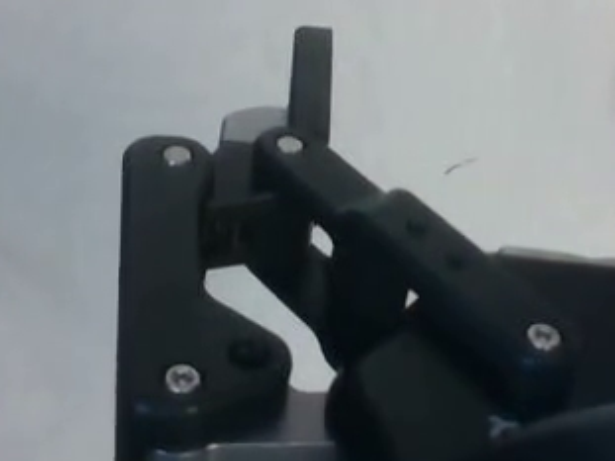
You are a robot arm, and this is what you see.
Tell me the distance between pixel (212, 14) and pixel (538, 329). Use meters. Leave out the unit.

0.382

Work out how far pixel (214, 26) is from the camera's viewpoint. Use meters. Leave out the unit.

0.504

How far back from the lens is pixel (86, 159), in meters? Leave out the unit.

0.551

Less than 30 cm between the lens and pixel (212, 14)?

No

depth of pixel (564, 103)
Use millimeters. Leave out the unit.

517

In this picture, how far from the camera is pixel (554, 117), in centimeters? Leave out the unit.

52.2

